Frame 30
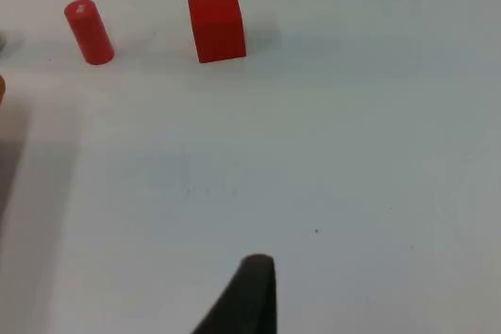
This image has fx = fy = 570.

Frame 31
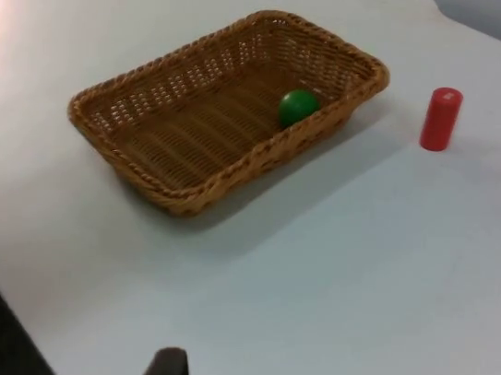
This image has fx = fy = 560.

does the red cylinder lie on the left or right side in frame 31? right
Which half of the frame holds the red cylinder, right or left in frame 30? left
